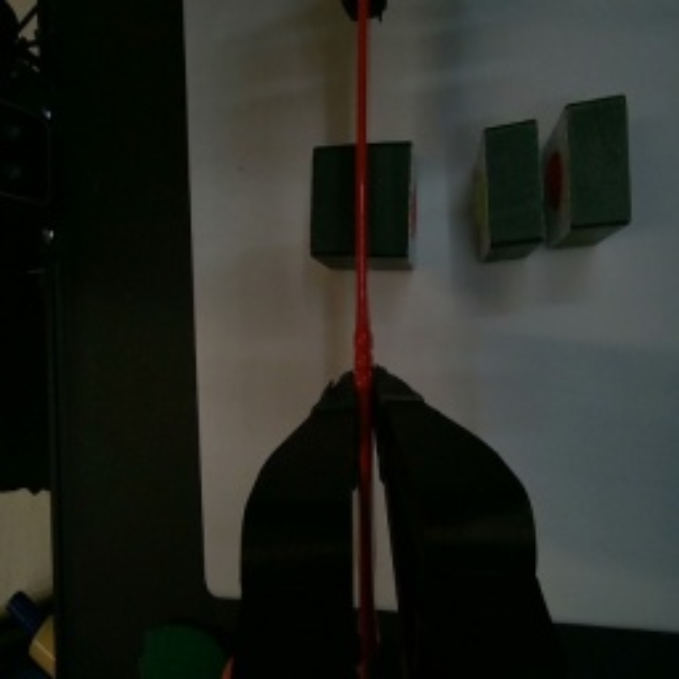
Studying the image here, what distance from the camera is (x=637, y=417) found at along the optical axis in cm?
18.4

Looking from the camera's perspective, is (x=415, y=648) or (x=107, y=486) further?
(x=107, y=486)

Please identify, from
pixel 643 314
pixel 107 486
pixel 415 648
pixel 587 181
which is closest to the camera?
pixel 415 648

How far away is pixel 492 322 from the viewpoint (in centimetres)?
20.1

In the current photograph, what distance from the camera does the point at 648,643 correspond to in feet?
0.593

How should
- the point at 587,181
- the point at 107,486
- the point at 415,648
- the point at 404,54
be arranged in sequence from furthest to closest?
the point at 107,486
the point at 404,54
the point at 587,181
the point at 415,648

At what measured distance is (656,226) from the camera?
0.183 m

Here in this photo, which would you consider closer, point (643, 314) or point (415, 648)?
point (415, 648)

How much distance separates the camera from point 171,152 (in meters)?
0.251

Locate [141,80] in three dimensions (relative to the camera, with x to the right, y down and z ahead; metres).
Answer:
(-0.126, -0.122, 0.258)

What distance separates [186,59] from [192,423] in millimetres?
164

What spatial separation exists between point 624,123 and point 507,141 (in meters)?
0.040

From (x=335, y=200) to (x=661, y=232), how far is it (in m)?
0.146

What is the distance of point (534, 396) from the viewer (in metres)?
0.195

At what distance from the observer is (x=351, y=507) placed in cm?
7.3

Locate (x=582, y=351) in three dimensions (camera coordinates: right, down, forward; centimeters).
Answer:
(11.1, 0.4, 19.0)

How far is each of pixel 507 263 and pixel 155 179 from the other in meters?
0.208

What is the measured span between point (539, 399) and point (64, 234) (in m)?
0.295

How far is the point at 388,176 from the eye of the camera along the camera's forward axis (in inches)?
6.71

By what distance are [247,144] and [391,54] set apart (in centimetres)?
8.7

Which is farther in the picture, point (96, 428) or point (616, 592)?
point (96, 428)

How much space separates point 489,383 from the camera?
0.657 feet

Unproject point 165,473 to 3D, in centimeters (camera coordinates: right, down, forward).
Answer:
(-10.6, 6.0, 24.7)
